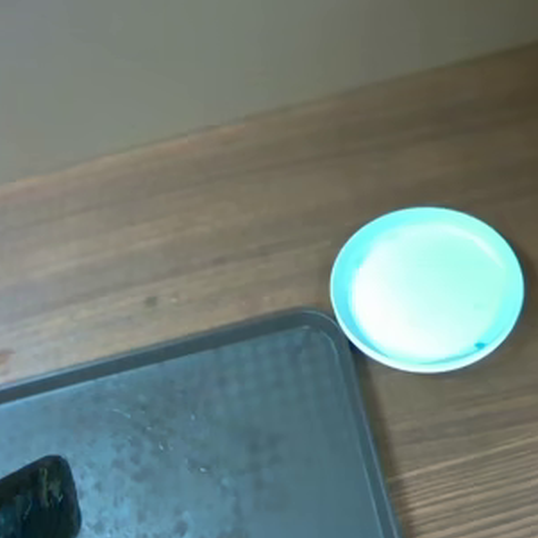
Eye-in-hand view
Vertically in the image, from the grey tray seen at x=206, y=428 to the round white shallow plate seen at x=424, y=272: up or down?
Options: down | up
up
The grey tray seen at x=206, y=428 stays put; if you carried the round white shallow plate seen at x=424, y=272 there, would you move it right or left across the image?
Options: left | right
left
Based on the image, is the round white shallow plate seen at x=424, y=272 more than 100 millimetres across?
Options: Yes | No
Yes
